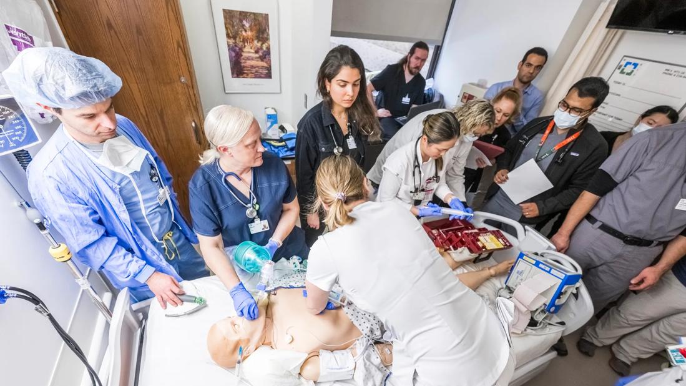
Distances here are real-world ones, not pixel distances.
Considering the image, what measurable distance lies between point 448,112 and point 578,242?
1262 millimetres

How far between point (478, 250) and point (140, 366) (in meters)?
1.90

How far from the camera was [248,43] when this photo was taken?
2588 millimetres

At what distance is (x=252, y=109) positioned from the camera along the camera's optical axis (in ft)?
9.74

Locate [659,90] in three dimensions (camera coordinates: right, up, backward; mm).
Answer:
(2788, 899, -2344)

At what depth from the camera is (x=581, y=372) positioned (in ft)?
6.39

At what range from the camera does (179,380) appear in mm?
1136

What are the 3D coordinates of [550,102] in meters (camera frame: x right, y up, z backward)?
(2.26, 0.98, -2.90)

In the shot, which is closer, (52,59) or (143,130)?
(52,59)

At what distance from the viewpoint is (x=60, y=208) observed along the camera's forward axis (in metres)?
1.05

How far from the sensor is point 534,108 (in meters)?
2.92

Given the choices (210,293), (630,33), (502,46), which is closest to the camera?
(210,293)

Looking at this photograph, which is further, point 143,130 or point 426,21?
point 426,21

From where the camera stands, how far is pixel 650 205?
4.98 feet

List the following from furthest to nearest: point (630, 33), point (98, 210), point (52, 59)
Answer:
point (630, 33), point (98, 210), point (52, 59)

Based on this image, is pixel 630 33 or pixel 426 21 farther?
pixel 426 21

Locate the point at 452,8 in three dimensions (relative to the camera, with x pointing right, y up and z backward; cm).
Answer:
(159, 269, -388)

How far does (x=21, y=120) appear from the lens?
1011 mm

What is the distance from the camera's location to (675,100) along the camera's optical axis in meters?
2.26

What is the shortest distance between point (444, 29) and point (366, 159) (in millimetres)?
2585

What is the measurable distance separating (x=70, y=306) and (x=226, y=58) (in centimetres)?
225

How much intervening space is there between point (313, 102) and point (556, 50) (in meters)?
2.57

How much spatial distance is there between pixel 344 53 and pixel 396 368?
65.0 inches
